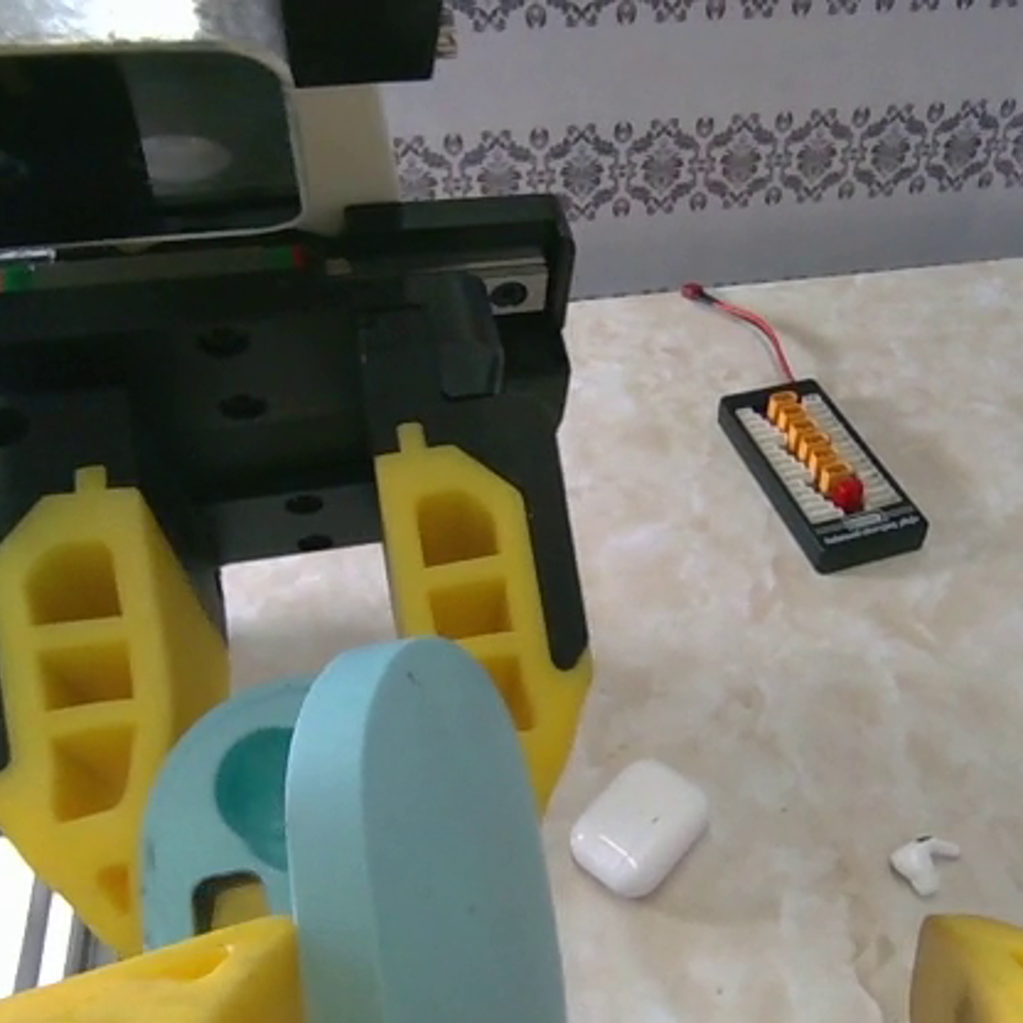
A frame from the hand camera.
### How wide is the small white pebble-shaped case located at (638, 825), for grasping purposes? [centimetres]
roughly 5.8 cm

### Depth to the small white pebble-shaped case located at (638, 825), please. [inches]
Close to 16.1 in.

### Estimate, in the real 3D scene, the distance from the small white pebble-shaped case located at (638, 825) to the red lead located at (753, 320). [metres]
About 0.420 m.

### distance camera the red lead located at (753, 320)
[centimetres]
Estimated at 69.3 cm.

